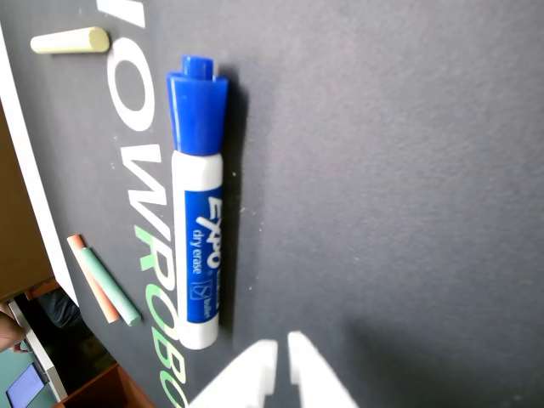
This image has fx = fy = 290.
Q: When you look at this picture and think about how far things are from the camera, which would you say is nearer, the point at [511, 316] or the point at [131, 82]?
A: The point at [511, 316].
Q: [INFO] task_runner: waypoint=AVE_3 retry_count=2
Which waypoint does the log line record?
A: The log line records the waypoint as AVE_3.
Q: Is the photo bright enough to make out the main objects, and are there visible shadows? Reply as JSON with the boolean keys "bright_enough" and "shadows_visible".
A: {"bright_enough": true, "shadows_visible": true}
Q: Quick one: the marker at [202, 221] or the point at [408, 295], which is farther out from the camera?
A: The marker at [202, 221].
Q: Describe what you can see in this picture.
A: A blue and white Expo dry erase marker lies on a dark surface printed with large white and green letters. Three chalk-like sticks, one pale yellow, one orange and one green, lie on the left side of it. Two white gripper fingertips show at the bottom edge, and part of a room is visible in the lower left corner.
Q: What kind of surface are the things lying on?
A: They are lying on a flat, dark grey surface with white and green lettering.
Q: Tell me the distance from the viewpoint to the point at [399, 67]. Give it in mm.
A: 63 millimetres.
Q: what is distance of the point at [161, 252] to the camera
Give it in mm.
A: 162 millimetres.
